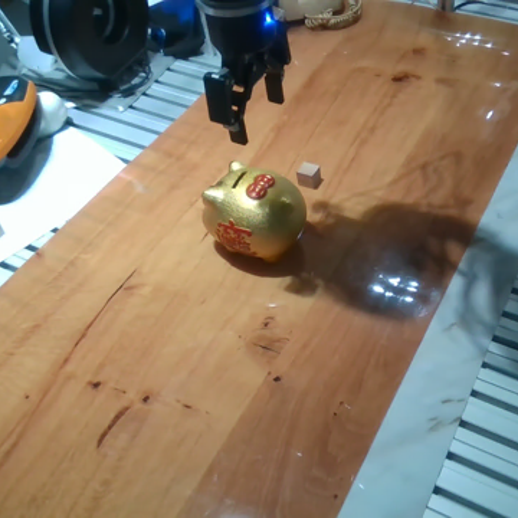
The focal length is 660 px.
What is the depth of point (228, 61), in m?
0.74
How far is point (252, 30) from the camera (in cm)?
70.9
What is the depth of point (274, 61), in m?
0.79
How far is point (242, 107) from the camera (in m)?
0.77
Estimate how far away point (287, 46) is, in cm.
82.0
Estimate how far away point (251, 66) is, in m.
0.75
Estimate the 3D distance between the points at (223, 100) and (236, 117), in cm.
3.7
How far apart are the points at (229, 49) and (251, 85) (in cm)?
5.3
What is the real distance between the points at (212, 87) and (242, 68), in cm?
4.4
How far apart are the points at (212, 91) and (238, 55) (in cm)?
4.9
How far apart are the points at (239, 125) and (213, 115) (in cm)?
3.8
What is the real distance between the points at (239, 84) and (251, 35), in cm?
6.6
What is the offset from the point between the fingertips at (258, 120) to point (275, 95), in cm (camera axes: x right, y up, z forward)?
2.0, 3.5, 1.6
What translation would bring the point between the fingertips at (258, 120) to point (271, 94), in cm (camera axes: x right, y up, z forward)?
1.4, 3.7, 1.8
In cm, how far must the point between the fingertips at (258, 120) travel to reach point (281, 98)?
4.4
